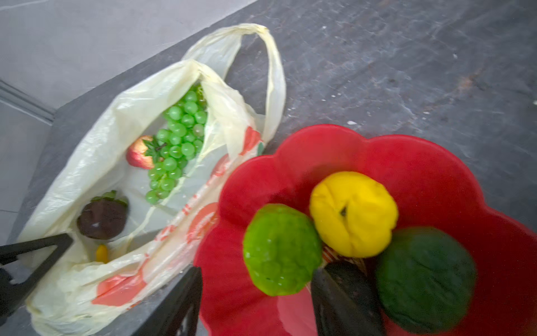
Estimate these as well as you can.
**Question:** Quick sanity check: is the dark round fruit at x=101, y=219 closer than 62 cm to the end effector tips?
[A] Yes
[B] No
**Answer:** A

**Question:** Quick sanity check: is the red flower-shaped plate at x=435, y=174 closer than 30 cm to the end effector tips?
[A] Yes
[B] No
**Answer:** A

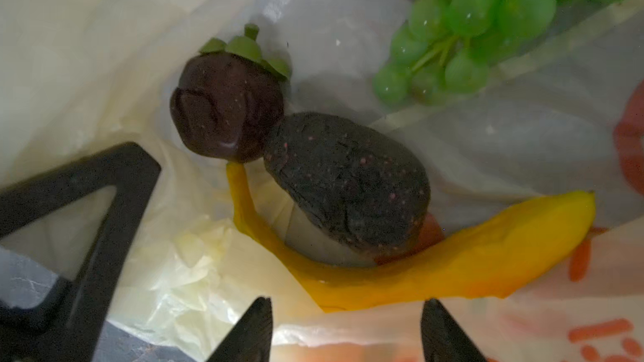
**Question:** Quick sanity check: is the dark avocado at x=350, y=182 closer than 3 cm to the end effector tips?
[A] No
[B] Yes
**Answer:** A

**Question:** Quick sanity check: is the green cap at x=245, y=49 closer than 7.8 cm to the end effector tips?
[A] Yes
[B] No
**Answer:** B

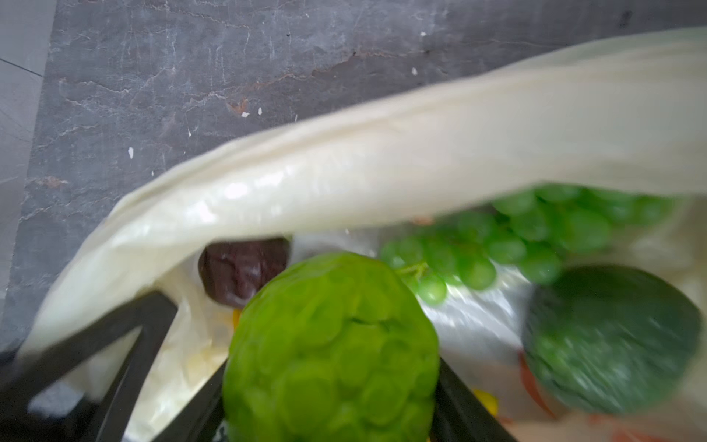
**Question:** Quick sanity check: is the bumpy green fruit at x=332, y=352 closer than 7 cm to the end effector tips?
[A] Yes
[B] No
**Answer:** A

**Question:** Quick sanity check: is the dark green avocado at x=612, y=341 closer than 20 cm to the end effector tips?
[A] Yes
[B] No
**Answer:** A

